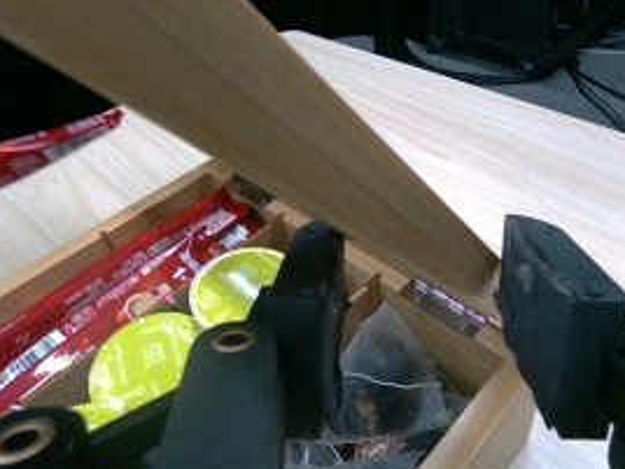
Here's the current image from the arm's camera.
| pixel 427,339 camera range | 22.1 centimetres. |
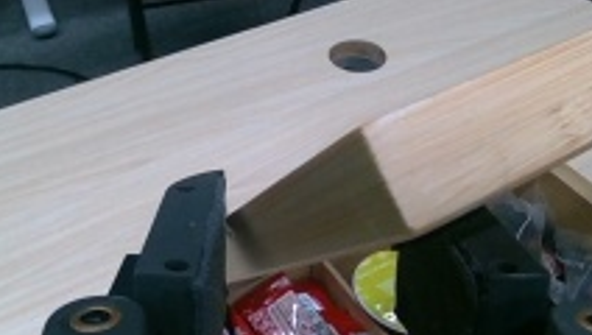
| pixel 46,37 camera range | 169.3 centimetres. |
